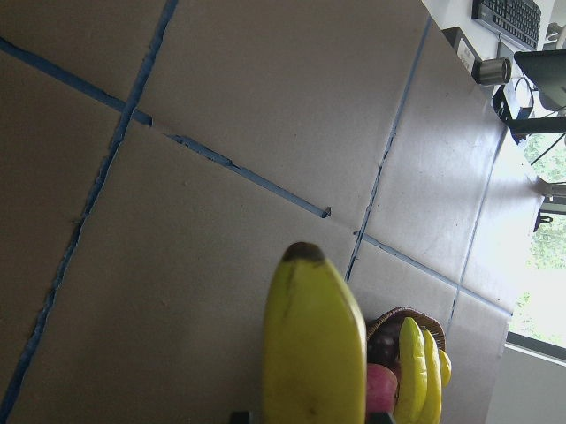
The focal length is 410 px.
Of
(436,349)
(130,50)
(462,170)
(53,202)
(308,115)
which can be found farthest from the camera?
(462,170)

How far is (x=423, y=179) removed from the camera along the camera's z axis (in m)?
0.751

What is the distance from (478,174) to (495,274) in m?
0.306

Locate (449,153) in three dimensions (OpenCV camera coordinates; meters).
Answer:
(0.326, -0.120, 0.808)

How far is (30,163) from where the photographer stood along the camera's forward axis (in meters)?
0.332

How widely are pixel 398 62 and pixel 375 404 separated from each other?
52.2 cm

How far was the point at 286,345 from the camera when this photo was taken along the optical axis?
0.404 ft

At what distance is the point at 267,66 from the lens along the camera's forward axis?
0.481 m

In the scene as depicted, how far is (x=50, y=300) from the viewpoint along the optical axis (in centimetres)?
35.4

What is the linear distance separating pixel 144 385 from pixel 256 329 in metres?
0.148

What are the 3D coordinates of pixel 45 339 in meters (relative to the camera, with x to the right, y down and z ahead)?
(-0.205, 0.108, 0.354)

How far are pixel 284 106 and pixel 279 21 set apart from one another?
0.097 meters

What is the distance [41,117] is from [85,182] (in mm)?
62

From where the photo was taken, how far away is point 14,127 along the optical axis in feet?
1.054

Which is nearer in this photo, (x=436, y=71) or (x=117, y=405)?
(x=117, y=405)

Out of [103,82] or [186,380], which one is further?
[186,380]

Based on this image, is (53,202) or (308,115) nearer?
(53,202)

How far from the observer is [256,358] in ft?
1.722

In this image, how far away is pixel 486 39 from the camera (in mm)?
1080

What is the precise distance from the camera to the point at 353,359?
0.122m

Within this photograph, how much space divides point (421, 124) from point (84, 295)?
597 millimetres

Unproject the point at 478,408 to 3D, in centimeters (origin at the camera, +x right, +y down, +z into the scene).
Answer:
(51.6, 51.6, 108.8)

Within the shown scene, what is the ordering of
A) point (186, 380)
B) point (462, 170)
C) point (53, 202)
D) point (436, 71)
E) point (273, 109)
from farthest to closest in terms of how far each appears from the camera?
point (462, 170) > point (436, 71) > point (273, 109) > point (186, 380) > point (53, 202)
